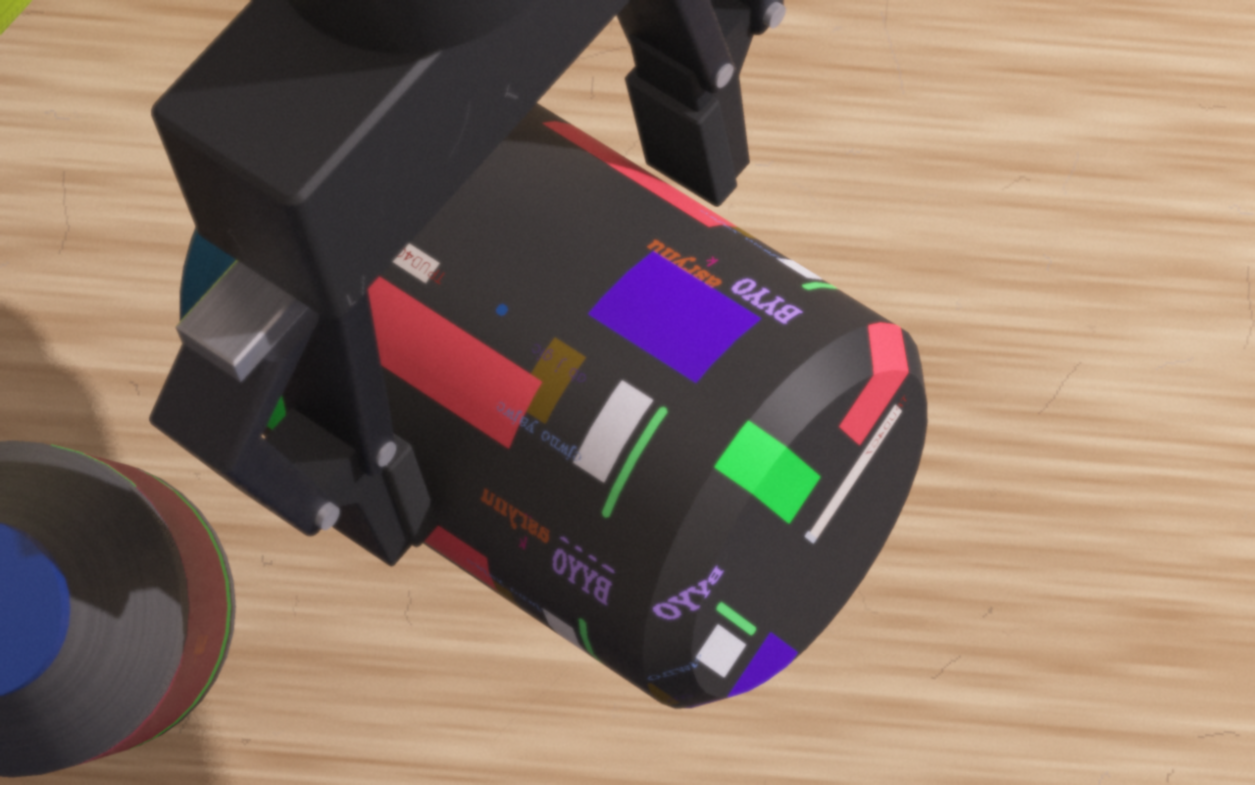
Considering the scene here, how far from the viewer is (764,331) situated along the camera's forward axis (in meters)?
0.888

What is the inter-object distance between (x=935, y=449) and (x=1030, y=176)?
5.9cm

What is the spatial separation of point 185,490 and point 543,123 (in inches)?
6.00

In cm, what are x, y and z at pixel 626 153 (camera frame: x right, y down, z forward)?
(0.0, -4.8, 104.5)

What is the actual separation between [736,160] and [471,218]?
5.6 centimetres

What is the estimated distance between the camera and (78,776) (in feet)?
3.411

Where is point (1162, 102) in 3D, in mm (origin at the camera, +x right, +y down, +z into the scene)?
(108, -59, 1045)

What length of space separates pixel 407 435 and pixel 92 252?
15.9 centimetres

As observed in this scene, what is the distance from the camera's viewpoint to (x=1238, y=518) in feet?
3.418

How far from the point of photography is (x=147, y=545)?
0.906m

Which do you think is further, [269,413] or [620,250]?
[620,250]

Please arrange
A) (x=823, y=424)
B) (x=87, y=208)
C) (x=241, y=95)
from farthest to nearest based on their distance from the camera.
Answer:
(x=87, y=208)
(x=823, y=424)
(x=241, y=95)

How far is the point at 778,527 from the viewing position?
2.936ft

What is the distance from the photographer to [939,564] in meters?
1.041

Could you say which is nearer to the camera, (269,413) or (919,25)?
(269,413)

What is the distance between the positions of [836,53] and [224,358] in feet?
0.826

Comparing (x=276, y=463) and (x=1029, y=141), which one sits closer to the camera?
(x=276, y=463)

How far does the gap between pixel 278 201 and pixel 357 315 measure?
49mm

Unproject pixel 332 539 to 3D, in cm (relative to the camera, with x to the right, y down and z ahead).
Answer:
(-6.0, 3.0, 104.2)

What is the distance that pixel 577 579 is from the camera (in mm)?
892

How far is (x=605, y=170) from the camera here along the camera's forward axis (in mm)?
918

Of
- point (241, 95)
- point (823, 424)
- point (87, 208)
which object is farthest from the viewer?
point (87, 208)

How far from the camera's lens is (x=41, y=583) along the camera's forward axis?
855 millimetres
